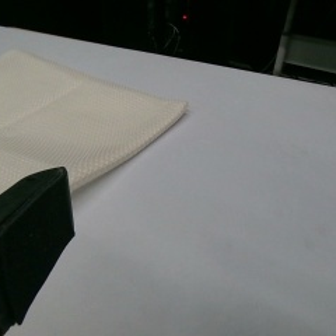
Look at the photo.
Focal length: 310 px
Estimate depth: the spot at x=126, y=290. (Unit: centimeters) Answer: Approx. 18.5 cm
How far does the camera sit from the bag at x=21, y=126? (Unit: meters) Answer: Approx. 0.322 m
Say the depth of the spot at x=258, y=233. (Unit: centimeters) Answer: Approx. 21.4 cm
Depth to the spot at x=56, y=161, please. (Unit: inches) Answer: Approx. 10.5 in
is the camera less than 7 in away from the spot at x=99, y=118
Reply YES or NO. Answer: NO
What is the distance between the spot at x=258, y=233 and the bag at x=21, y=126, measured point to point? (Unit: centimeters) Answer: Approx. 25.6 cm
